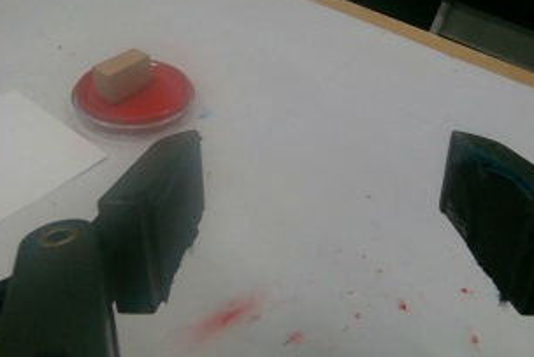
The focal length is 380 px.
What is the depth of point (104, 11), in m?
0.374
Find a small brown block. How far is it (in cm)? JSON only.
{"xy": [122, 72], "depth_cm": 24.3}
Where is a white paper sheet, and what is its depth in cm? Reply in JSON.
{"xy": [2, 153], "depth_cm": 22.3}
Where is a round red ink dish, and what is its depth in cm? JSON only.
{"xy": [157, 106], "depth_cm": 25.6}
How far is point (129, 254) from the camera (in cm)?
6.6
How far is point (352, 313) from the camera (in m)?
0.185
